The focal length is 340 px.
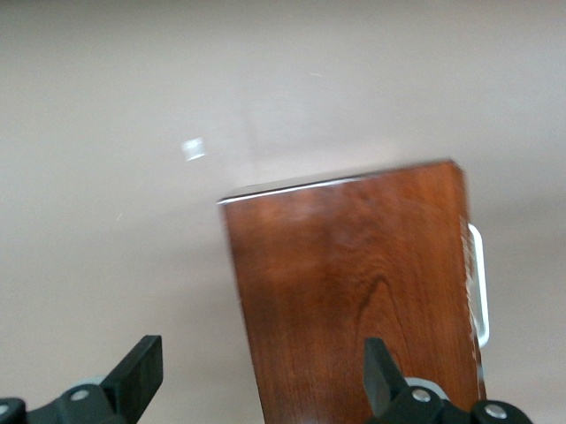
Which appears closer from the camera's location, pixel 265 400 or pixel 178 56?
pixel 265 400

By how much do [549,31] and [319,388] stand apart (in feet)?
2.130

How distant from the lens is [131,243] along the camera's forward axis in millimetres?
567

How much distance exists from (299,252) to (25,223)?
479 mm

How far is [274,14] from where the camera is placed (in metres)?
0.529

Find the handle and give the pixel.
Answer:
(481, 282)

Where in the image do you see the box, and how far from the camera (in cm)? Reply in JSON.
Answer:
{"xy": [353, 300], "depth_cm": 37.9}

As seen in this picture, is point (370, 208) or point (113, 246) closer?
point (370, 208)

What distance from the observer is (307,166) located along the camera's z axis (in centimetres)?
56.5

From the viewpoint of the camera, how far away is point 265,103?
54.7cm

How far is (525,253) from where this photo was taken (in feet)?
1.976

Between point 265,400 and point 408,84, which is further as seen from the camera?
point 408,84

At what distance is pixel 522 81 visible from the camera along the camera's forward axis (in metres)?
0.560

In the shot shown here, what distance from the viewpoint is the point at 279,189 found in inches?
14.36

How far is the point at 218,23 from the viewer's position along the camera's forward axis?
0.527m

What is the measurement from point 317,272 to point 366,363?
233 mm

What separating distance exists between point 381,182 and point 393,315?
15.1 centimetres

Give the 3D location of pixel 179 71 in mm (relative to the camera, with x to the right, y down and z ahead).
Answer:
(-167, -225, 534)

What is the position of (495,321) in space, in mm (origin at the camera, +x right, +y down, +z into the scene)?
(382, 192, 618)
